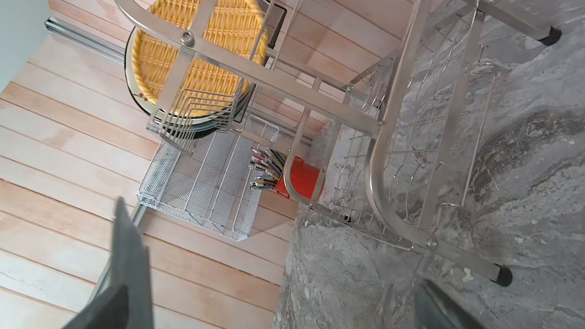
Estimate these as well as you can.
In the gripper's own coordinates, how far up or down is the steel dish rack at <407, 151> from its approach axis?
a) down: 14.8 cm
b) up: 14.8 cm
a) down: 14.8 cm
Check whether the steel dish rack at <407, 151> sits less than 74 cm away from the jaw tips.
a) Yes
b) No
a) Yes
